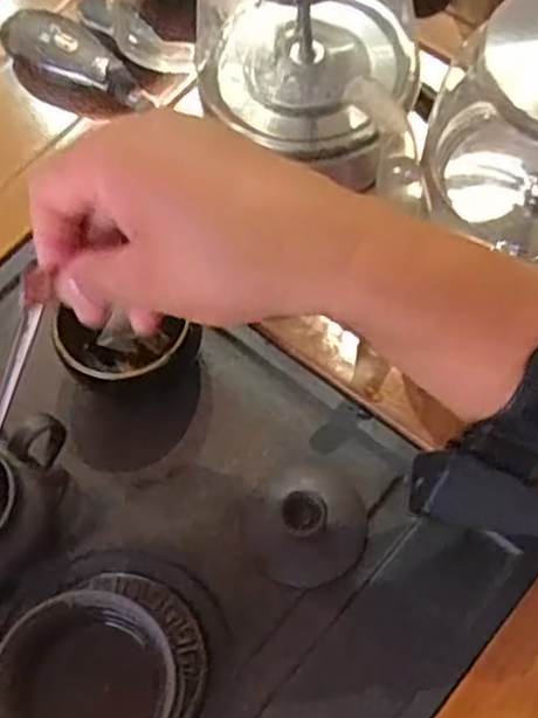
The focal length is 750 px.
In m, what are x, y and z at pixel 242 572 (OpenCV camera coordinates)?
(-0.014, 0.119, 0.397)

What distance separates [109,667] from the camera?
1.118ft

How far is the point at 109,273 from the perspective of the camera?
1.011ft

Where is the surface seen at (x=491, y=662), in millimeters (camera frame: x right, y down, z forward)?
(113, 154, 352)

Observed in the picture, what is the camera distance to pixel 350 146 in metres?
0.469

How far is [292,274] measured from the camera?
281 mm

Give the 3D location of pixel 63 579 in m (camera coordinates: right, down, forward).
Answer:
(-0.112, 0.124, 0.404)

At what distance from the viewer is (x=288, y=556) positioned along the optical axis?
39.7 cm

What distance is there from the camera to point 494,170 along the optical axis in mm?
456

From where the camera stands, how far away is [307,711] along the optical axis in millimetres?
351

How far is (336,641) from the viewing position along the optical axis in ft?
1.222

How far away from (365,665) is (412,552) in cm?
6.7

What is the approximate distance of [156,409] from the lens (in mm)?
436
